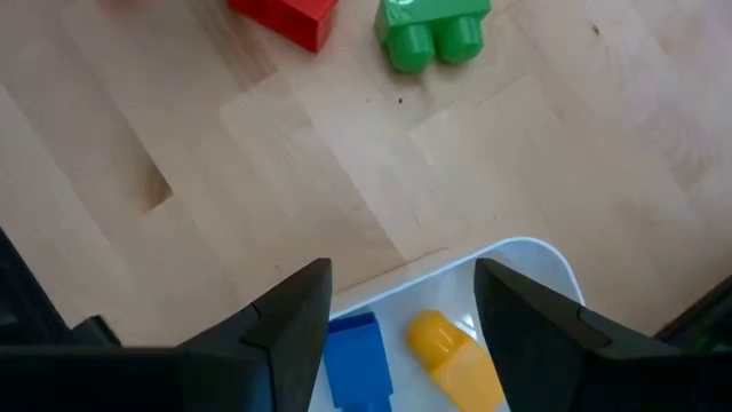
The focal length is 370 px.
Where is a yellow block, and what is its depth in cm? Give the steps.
Location: (459, 361)
Edge pixels: (434, 381), (476, 343)
Size in the image = sqrt((476 - 434)^2 + (381 - 343)^2) = 57 px
Physical size: about 3.2 cm
Distance from the camera = focal length * physical size / size in the image = 370 * 3.2 / 57 = 20.8 cm
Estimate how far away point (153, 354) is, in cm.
3.5
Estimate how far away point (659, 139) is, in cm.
25.1
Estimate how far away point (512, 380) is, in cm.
8.3
